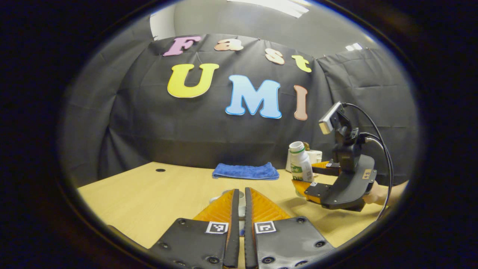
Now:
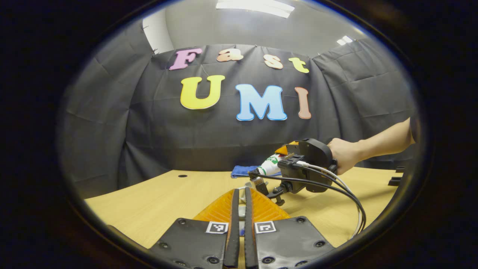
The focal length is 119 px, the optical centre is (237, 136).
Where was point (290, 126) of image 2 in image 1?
[284, 126]
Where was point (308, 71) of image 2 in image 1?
[311, 70]
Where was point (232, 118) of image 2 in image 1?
[220, 111]
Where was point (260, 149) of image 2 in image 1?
[247, 148]
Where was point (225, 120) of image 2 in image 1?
[212, 112]
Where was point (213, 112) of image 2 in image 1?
[200, 103]
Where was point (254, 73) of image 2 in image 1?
[252, 65]
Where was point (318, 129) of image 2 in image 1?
[313, 133]
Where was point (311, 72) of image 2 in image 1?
[313, 72]
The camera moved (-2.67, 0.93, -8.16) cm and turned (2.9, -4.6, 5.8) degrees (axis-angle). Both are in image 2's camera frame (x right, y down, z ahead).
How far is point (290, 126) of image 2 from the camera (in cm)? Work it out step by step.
In image 1: (284, 126)
Lens distortion: small
Without the rotation = (284, 126) rotated by (-2.9, 4.6, -5.8) degrees = (294, 126)
Disparity in x = 294 − 290 = 4 px, too small to triangulate
Estimated depth ≈ 83.9 cm
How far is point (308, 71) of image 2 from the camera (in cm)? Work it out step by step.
In image 1: (311, 70)
Lens distortion: too large to triangulate
Estimated depth ≈ 90.4 cm
